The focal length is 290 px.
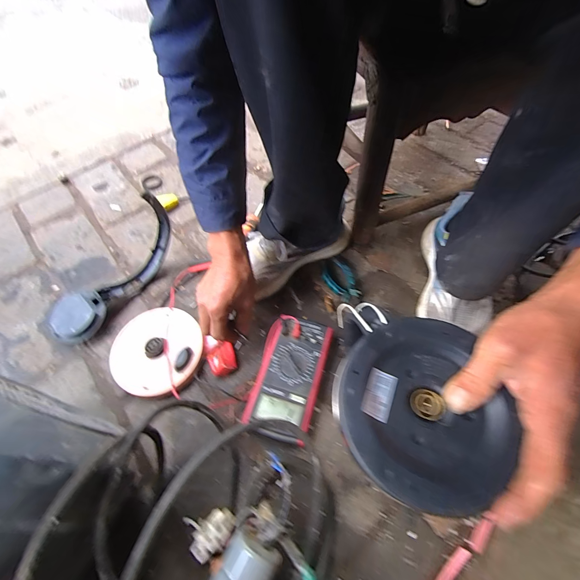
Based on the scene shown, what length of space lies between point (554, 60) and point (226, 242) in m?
0.350

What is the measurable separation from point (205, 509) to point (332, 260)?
43.6cm

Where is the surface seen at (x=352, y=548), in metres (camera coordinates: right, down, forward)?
(0.076, 0.316, 0.351)

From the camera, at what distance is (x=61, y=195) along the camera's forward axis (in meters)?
0.714

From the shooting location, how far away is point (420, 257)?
1.873 feet

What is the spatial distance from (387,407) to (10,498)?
11.49 inches

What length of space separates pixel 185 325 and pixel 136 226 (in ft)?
1.005

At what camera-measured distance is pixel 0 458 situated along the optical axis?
0.208 meters

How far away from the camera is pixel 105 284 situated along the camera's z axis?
1.815ft

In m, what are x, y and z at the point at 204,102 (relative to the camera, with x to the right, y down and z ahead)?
(-0.097, -0.213, 0.327)

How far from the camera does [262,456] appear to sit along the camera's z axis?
398mm

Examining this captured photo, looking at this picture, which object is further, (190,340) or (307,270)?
(307,270)

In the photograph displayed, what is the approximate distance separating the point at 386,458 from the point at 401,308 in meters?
0.341

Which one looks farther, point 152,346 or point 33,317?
point 33,317

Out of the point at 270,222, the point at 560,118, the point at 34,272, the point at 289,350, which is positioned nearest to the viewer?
the point at 560,118

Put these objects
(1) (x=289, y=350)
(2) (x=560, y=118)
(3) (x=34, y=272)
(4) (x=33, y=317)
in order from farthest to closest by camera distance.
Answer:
(3) (x=34, y=272) > (4) (x=33, y=317) > (1) (x=289, y=350) > (2) (x=560, y=118)

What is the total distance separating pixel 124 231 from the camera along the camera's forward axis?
0.638 metres

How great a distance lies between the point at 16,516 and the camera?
0.208 m

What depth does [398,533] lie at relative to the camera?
357 mm

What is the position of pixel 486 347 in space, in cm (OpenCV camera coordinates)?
(15.5, 4.6, 22.7)

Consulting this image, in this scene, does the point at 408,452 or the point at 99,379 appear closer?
the point at 408,452

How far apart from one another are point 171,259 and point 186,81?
1.137 feet

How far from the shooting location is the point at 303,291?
533mm
